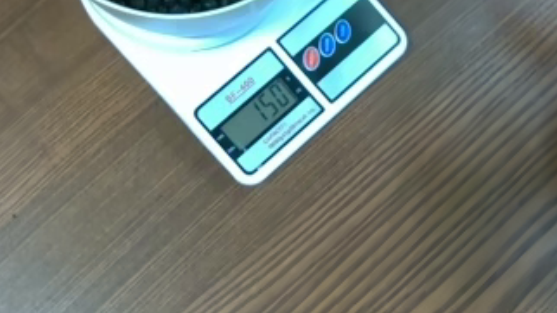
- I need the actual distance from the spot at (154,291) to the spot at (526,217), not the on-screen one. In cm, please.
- 25.3 cm.
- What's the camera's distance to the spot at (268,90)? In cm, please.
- 36.7 cm.
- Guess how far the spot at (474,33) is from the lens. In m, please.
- 0.406 m.
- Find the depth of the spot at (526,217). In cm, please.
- 38.3 cm.
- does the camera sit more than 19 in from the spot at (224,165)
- No.
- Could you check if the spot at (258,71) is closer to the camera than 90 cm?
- Yes.
